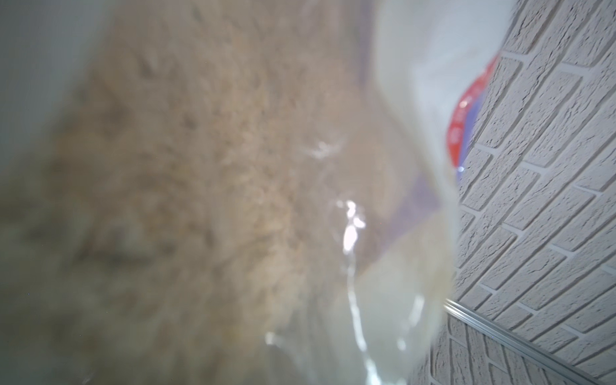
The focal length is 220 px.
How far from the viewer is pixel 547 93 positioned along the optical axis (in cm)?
46.8

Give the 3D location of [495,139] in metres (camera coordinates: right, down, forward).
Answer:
(0.426, -0.113, 0.529)

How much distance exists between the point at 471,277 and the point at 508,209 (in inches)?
9.06

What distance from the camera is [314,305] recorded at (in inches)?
3.63

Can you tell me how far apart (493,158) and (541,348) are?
0.612 metres

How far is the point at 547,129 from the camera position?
1.614 feet

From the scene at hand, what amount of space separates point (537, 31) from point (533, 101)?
0.120 metres

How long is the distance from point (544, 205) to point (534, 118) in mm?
202

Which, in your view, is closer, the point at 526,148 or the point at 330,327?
the point at 330,327

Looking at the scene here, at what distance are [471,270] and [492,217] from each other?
176mm

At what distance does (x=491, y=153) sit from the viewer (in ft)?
1.777

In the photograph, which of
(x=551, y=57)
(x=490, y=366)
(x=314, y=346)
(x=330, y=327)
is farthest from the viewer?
(x=490, y=366)

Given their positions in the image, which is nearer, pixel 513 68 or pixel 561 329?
pixel 513 68

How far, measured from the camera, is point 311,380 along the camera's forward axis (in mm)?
74

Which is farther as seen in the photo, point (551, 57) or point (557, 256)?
point (557, 256)

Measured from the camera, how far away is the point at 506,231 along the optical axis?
601 millimetres

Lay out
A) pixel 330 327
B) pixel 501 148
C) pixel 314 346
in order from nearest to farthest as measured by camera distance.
1. pixel 314 346
2. pixel 330 327
3. pixel 501 148

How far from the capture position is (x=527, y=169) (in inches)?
20.93

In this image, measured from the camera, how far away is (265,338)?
7.5 centimetres

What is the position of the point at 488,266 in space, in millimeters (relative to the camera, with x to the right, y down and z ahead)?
(509, 196, 658)

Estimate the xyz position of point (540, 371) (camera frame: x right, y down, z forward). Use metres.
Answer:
(0.659, 0.475, 0.669)

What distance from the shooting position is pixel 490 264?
65.3 cm

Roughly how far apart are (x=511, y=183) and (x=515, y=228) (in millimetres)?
121
